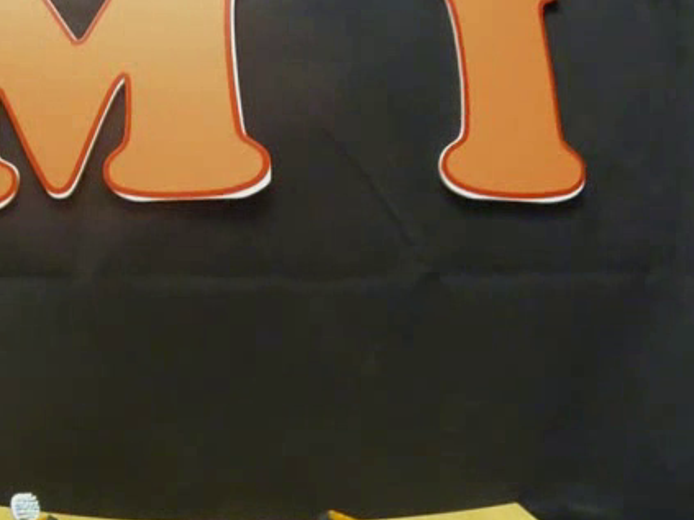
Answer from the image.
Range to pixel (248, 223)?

Pixel (248, 223) sits about 17.2 in away.

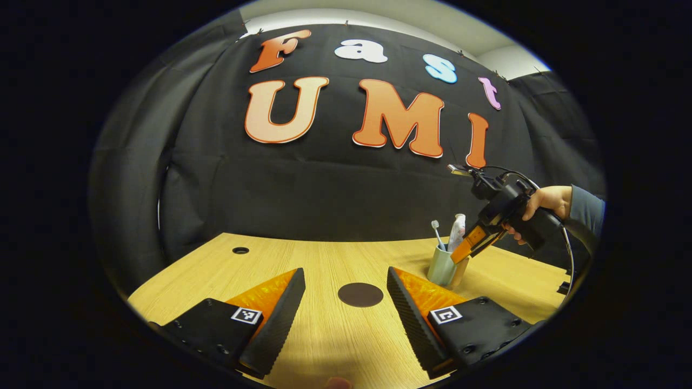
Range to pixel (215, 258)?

Pixel (215, 258) sits about 14.1 in away.

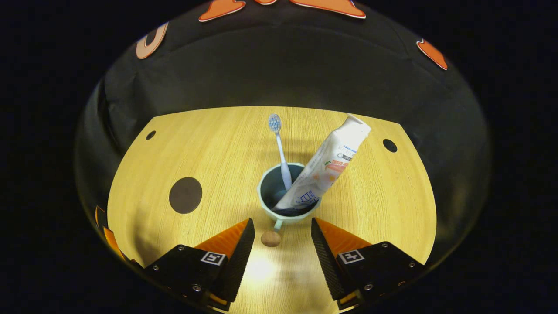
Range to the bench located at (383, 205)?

The bench located at (383, 205) sits about 8.1 in away.

